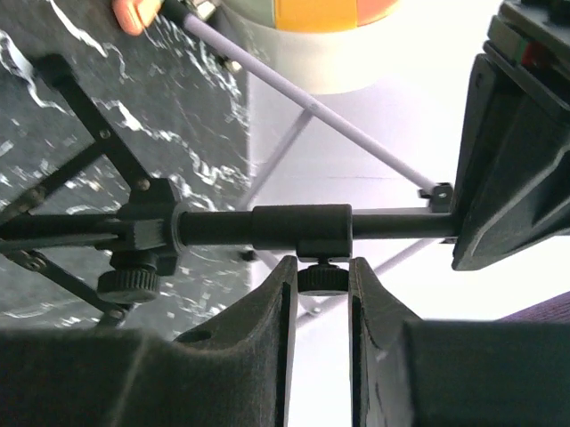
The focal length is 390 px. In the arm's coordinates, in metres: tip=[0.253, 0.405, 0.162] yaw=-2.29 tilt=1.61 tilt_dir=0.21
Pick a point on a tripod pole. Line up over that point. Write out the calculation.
Tripod pole: at (224, 226)
Spot straight below the gripper: (323, 263)
Error right in the picture: about -0.016 m
Error up in the picture: about 0.002 m
Picture right, in the arm's axes = (cos(yaw), sin(yaw)) = (cos(-2.29), sin(-2.29)) = (-0.659, -0.752)
Picture up, in the arm's axes = (-sin(yaw), cos(yaw)) = (0.752, -0.659)
Move = error right * picture right + error up * picture up = -0.016 * (-0.659, -0.752) + 0.002 * (0.752, -0.659) = (0.012, 0.011) m
Goal = tip + move = (0.253, 0.405) + (0.012, 0.011) = (0.265, 0.416) m
Distance to move = sqrt(0.012^2 + 0.011^2) = 0.016 m
Lined up before the move (within 0.02 m)? 0.016 < 0.02, so yes
